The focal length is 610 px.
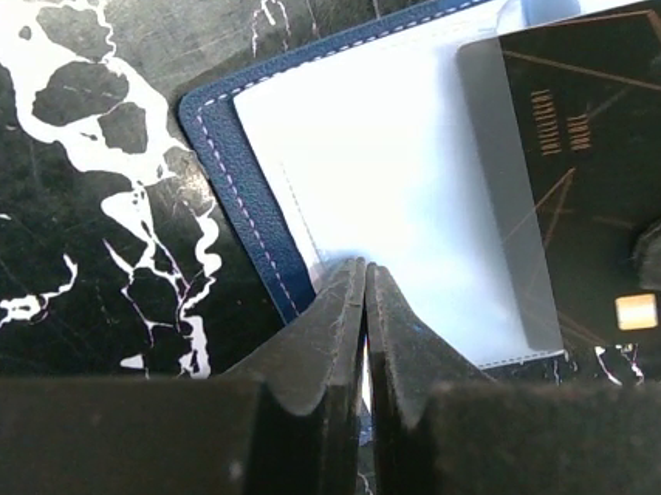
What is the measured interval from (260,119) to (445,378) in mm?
73

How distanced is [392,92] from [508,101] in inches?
0.98

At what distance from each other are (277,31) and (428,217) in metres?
0.05

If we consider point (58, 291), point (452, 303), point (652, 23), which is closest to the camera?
point (652, 23)

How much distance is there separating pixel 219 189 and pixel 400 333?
2.27 inches

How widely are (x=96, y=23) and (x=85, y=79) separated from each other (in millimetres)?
11

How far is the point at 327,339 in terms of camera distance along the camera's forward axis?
0.10m

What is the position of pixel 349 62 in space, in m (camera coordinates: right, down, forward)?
(0.004, -0.040, 0.127)

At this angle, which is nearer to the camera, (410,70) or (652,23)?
(652,23)

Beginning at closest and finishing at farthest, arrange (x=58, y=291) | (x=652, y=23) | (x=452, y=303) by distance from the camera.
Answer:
(x=652, y=23) → (x=58, y=291) → (x=452, y=303)

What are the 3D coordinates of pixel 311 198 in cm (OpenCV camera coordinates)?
(-0.4, -1.1, 13.9)

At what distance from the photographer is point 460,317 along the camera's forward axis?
155 mm

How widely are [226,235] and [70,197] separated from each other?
0.03 metres

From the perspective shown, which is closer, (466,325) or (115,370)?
(115,370)

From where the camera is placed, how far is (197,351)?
14.3cm

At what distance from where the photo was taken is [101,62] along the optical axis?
0.12 metres

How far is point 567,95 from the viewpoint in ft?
0.39

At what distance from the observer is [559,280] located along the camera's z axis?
14.4cm

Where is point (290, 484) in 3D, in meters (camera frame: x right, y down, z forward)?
(-0.003, 0.017, 0.046)

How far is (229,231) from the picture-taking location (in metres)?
0.14

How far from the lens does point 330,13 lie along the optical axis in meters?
0.14

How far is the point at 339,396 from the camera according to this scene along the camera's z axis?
0.07 metres
